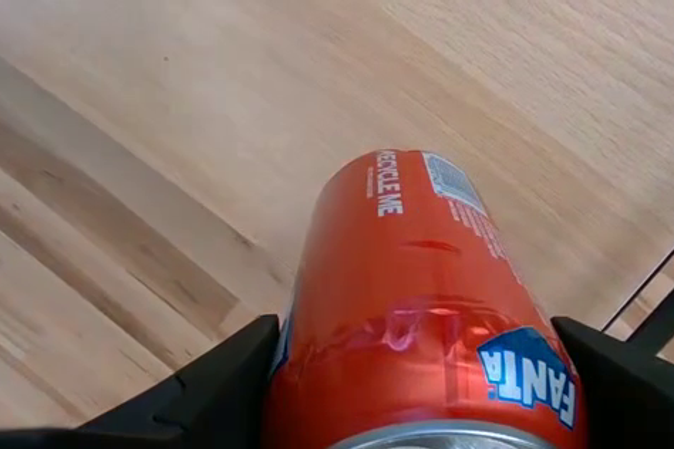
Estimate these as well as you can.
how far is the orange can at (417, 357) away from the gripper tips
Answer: approx. 3.8 cm
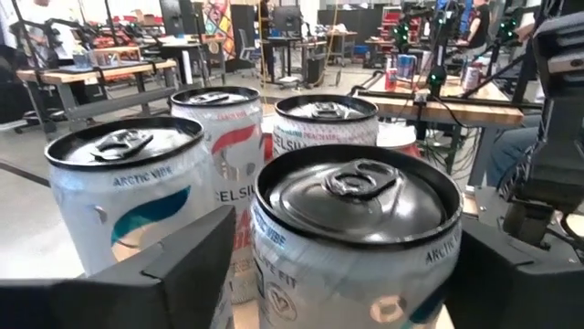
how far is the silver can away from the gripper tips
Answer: approx. 4.0 cm
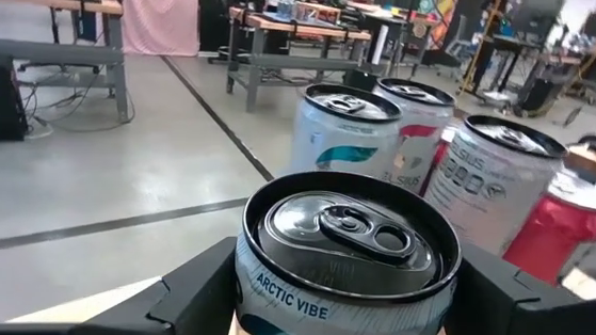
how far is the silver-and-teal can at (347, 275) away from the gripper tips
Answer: approx. 3.2 cm
